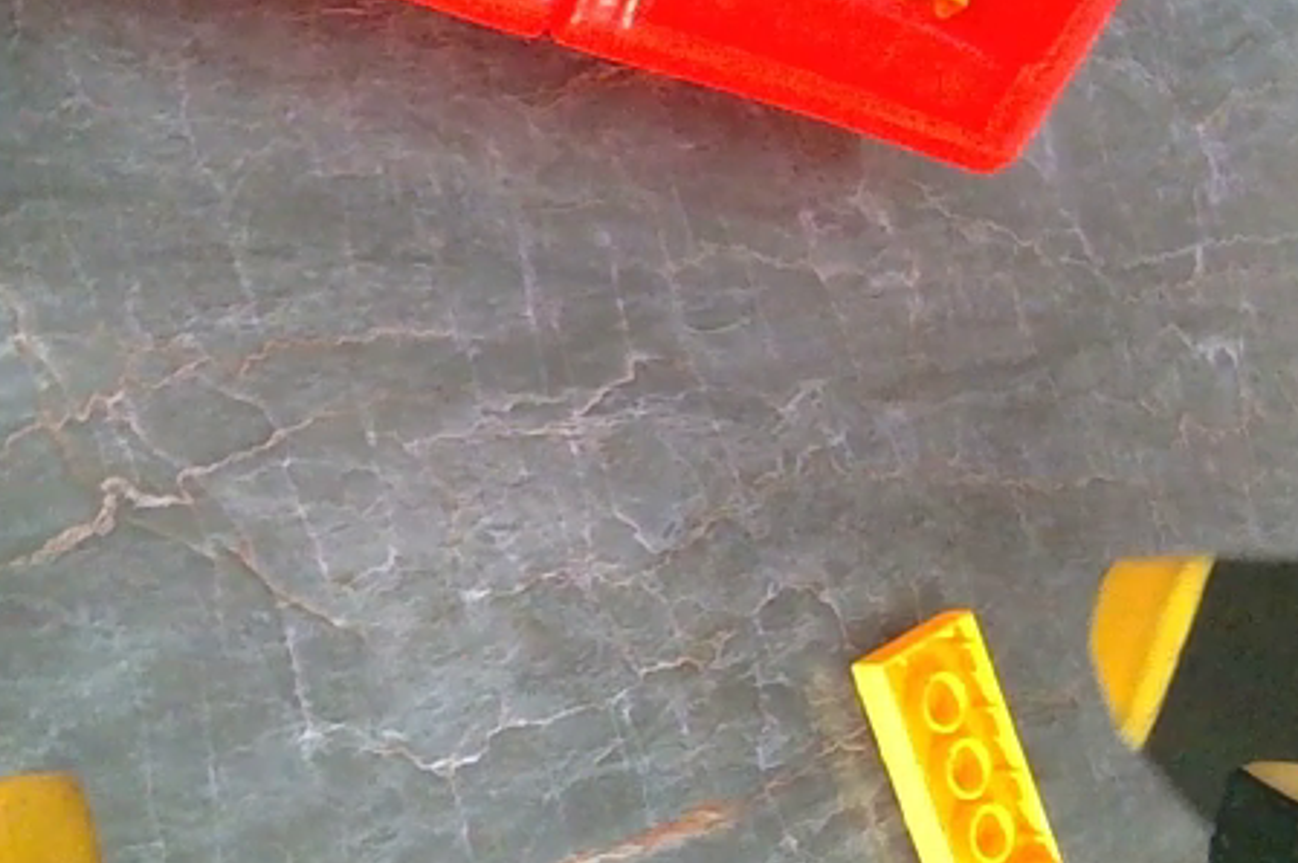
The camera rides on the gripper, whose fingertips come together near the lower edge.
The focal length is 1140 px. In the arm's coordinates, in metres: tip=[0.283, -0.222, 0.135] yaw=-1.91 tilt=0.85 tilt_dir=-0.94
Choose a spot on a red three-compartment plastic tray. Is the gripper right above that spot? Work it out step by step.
Red three-compartment plastic tray: at (821, 24)
Spot straight below the gripper: (270, 746)
Offset right in the image ≈ 0.092 m
Offset up in the image ≈ 0.141 m
Image right, in the arm's axes = (cos(yaw), sin(yaw)) = (cos(-1.91), sin(-1.91)) = (-0.333, -0.943)
Image up, in the arm's axes = (-sin(yaw), cos(yaw)) = (0.943, -0.333)
Move = offset right × image right + offset up × image up = 0.092 × (-0.333, -0.943) + 0.141 × (0.943, -0.333) = (0.102, -0.134) m
Target = tip + move = (0.283, -0.222) + (0.102, -0.134) = (0.385, -0.356) m
Distance to move = √(0.102² + (-0.134)²) = 0.168 m
Lined up (within 0.02 m)? 0.168 ≥ 0.02, so no
